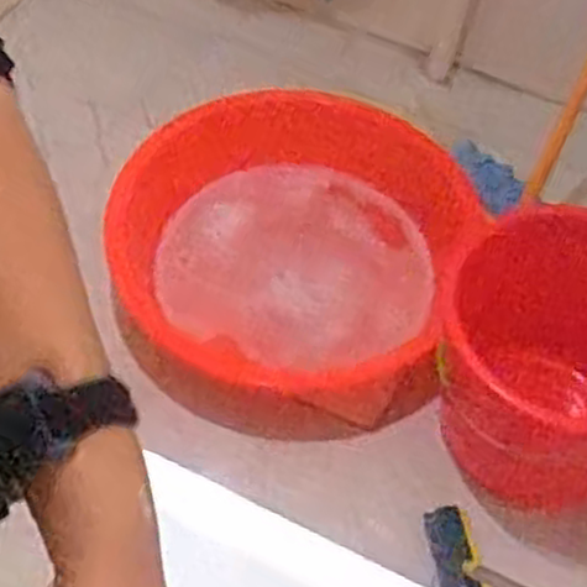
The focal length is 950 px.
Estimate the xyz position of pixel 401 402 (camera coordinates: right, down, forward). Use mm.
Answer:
(160, 161, 1418)

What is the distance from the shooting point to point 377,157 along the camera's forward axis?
5.508 ft

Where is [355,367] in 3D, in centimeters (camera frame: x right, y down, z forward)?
(9.7, 11.5, 149.0)

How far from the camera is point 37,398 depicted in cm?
38.8

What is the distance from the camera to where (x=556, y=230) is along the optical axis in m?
1.40

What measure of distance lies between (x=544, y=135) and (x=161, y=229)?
29.93 inches

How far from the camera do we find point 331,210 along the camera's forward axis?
67.02 inches

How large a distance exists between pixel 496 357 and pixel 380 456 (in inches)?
9.67

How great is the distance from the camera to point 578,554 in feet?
4.40

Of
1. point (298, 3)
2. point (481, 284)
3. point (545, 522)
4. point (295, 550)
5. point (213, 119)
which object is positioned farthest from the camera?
point (298, 3)

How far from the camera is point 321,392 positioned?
1.48m

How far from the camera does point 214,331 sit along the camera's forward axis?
1.62 metres

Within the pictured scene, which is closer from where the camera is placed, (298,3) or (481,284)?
(481,284)

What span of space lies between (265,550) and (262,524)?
15 mm

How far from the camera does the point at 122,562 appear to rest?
394mm

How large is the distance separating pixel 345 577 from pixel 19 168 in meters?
0.29

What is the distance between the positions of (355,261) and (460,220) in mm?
215

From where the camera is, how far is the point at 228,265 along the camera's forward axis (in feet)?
5.47

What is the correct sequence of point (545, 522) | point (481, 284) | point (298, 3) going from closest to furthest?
point (545, 522), point (481, 284), point (298, 3)

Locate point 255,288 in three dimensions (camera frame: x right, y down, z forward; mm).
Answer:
(-67, -9, 1662)

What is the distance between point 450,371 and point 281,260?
0.41 meters

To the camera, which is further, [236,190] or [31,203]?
[236,190]
